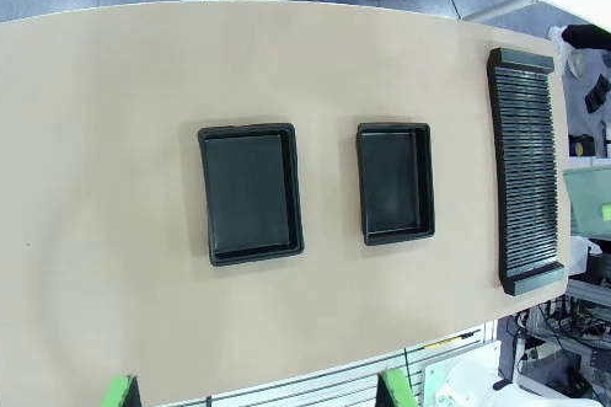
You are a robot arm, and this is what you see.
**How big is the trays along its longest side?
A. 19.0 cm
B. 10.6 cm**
A.

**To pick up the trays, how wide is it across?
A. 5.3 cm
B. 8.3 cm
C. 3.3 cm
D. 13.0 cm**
D.

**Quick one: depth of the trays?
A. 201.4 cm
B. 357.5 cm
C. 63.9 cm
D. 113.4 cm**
C.

